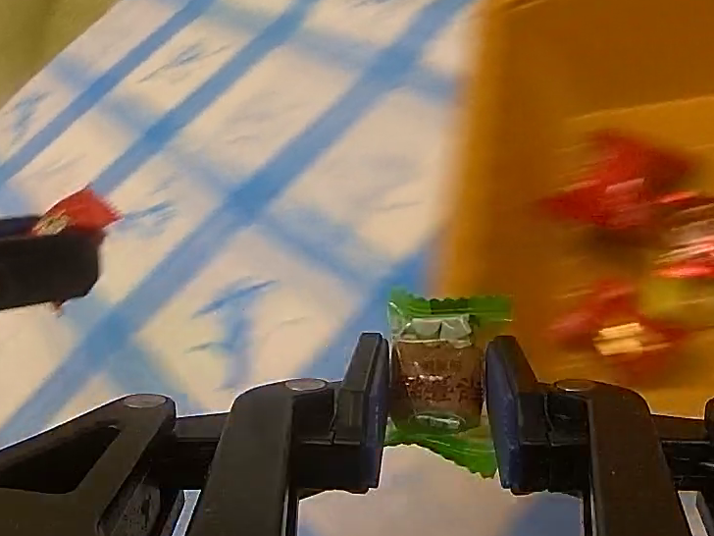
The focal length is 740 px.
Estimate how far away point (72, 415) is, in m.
0.32
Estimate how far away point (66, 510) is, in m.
0.06
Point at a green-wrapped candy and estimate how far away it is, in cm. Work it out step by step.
Position in the image: (438, 362)
Edges: (435, 454), (449, 297)
Apparent span = √((449 − 435)² + (454 − 297)²) = 158 px
True span ≈ 3.1 cm
Distance = focal length × true span ÷ apparent span = 740 × 3.1 ÷ 158 = 14.5 cm
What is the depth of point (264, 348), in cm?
31.8
